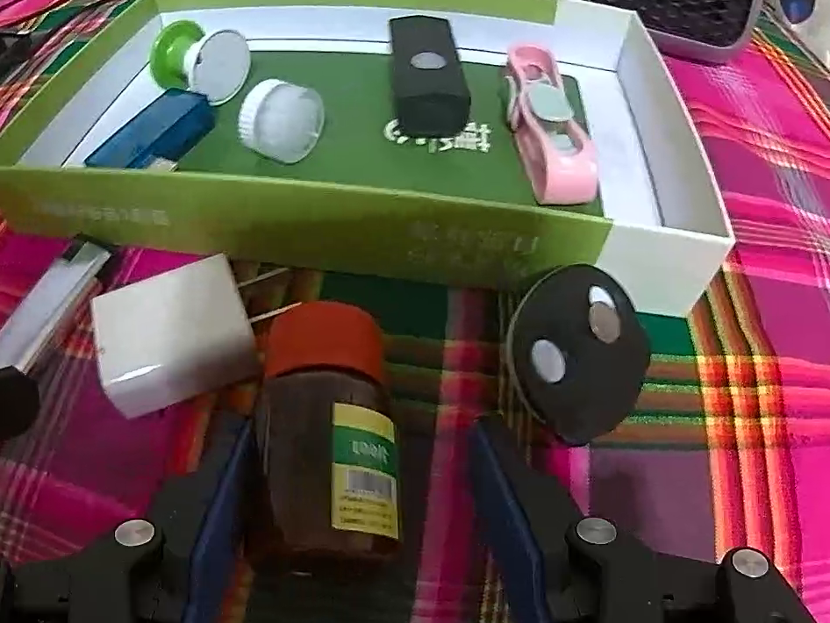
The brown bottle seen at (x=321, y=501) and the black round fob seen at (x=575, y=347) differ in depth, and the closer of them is the brown bottle.
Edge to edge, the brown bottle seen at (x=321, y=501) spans 0.03 meters.
